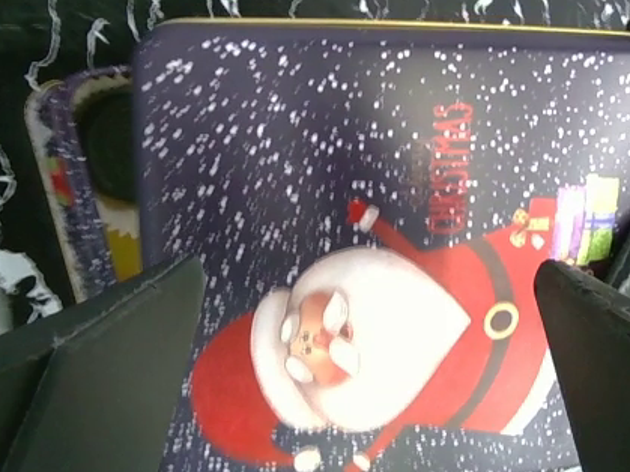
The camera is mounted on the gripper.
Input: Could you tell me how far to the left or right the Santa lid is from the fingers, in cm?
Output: 3.8 centimeters to the left.
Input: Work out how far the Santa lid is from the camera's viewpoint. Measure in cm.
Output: 18.0 centimeters.
